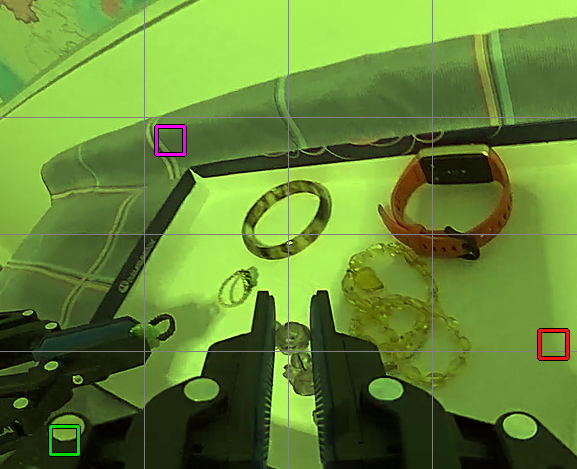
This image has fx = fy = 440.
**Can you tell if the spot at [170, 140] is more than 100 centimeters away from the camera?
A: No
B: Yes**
A

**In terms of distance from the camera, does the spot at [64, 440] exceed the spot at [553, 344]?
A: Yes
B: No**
B

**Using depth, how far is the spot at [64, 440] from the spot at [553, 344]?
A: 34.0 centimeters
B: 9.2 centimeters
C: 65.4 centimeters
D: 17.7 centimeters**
D

